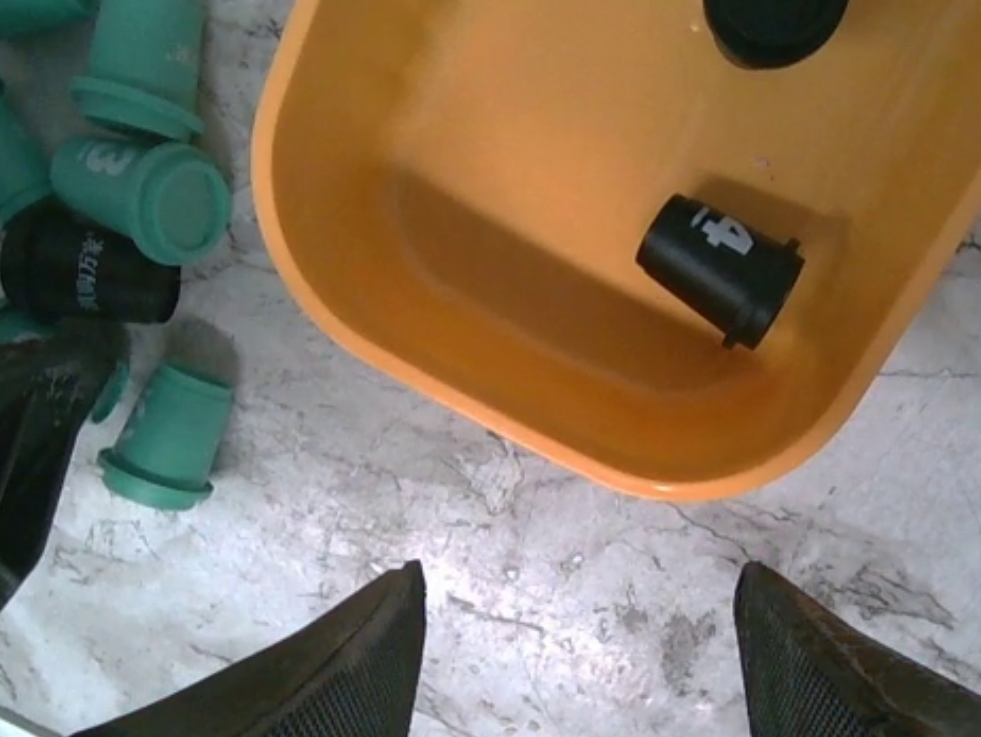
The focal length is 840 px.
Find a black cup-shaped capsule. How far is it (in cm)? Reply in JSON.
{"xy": [731, 272], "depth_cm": 23.4}
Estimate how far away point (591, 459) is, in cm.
21.5
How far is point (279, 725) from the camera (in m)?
0.08
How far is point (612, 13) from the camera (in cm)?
24.5
